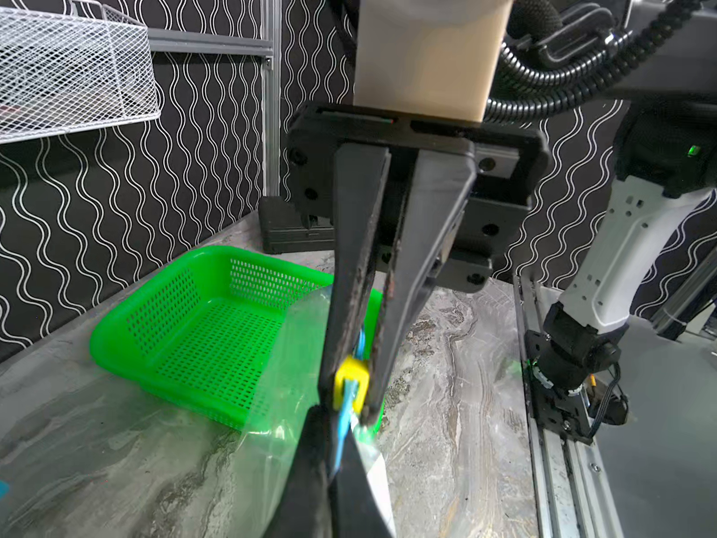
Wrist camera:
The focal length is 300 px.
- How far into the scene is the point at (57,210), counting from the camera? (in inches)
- I'd say 16.3 inches.
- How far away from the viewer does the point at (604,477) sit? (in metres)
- It's 0.437 metres away.
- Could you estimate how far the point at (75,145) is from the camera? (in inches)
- 16.4 inches, roughly.
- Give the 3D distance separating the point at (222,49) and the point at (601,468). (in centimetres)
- Close to 93.1 centimetres.
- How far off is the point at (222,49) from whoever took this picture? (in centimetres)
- Estimated at 59.7 centimetres.
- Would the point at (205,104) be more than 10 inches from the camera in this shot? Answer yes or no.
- Yes
